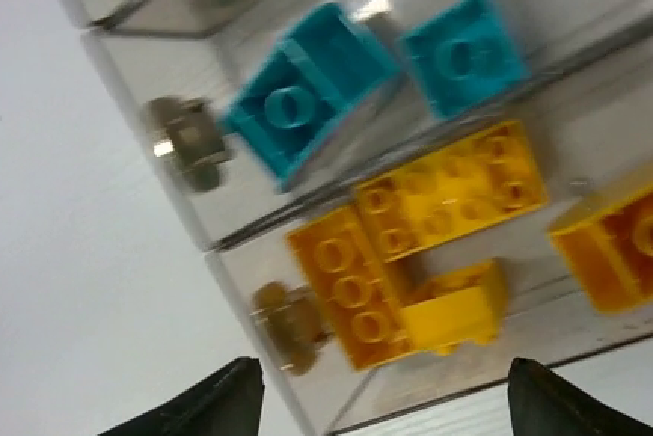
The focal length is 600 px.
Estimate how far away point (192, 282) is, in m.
0.287
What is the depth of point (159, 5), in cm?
18.9
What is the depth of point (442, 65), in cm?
19.4
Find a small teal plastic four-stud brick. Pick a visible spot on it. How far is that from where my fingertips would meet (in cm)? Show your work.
Where the fingertips would meet: at (382, 370), depth ≈ 14.9 cm
Small teal plastic four-stud brick: at (329, 64), depth ≈ 19.1 cm
Ahead = object depth − fingertip depth = 19.1 − 14.9 = 4.2 cm
Right of the fingertips ≈ -1.7 cm
Down from the fingertips ≈ -9.2 cm
Distance = √(ahead² + right² + down²) = √(4.2² + (-1.7)² + (-9.2)²) = 10.3 cm
